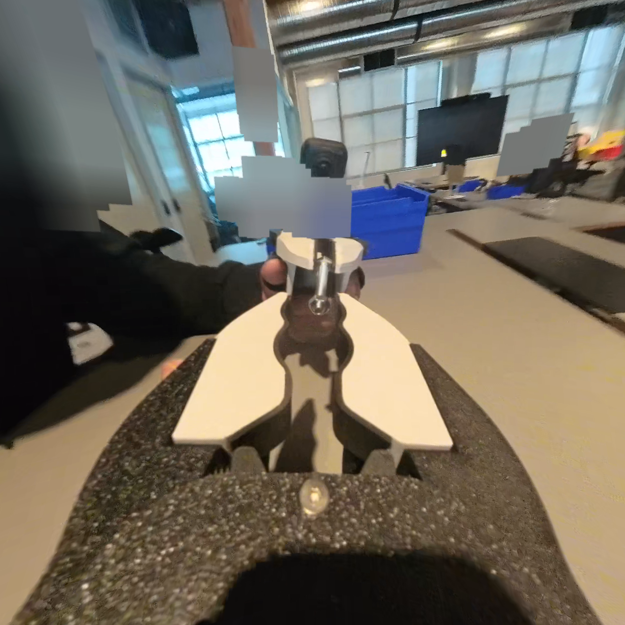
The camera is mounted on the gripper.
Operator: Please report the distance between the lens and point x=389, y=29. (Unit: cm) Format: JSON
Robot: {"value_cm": 387}
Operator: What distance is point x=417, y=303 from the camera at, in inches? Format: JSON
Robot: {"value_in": 13}
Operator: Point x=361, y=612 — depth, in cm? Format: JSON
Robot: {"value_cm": 4}
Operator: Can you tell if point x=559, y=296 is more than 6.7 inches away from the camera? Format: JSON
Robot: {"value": true}
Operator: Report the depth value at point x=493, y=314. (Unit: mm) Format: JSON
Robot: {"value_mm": 295}
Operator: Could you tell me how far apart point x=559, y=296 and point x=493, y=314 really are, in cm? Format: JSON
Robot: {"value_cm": 9}
